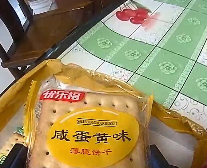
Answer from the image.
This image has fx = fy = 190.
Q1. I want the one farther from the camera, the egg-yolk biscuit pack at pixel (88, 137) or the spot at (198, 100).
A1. spot at (198, 100)

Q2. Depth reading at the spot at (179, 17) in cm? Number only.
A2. 29

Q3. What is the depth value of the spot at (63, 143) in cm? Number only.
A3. 10

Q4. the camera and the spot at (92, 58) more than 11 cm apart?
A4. yes

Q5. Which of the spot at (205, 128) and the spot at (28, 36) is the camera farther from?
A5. spot at (28, 36)

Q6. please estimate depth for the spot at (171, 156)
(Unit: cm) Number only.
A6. 16

